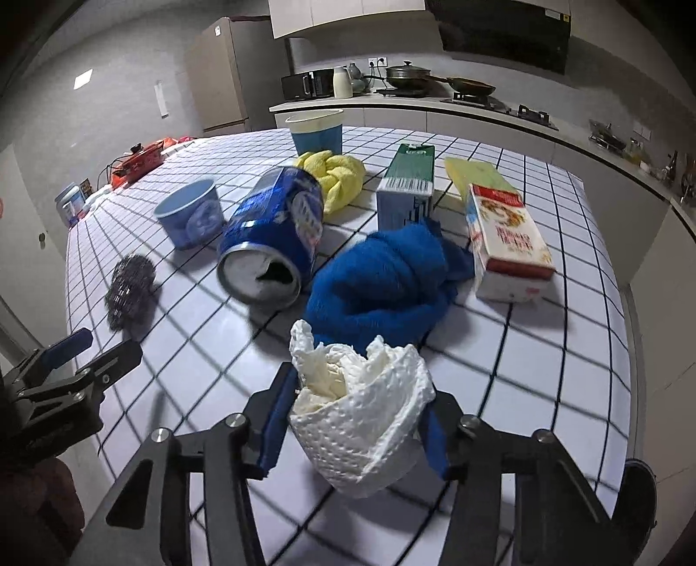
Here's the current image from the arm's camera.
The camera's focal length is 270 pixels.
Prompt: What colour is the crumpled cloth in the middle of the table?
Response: The crumpled cloth is blue.

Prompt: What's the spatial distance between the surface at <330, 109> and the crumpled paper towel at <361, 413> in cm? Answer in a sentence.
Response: My estimate is 199.0 cm.

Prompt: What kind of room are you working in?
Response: I am working in a kitchen.

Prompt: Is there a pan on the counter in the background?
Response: Yes, there is a pan on the counter in the background.

